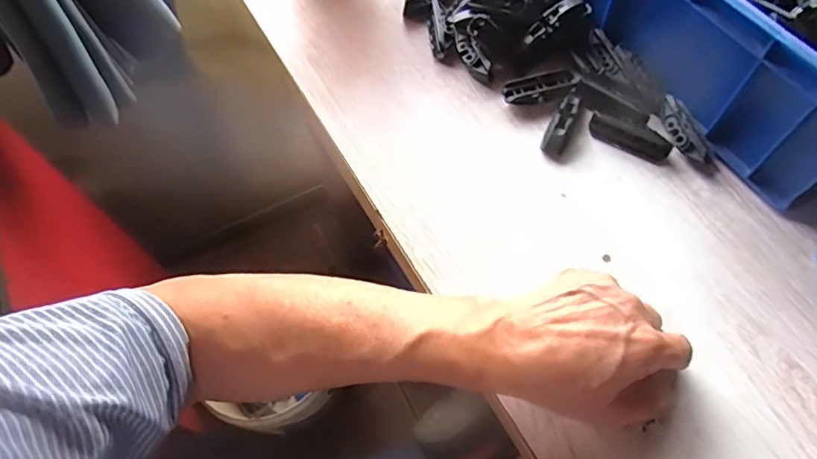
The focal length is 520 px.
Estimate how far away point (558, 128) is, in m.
0.462
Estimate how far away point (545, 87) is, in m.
0.482
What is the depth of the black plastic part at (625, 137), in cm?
46.4
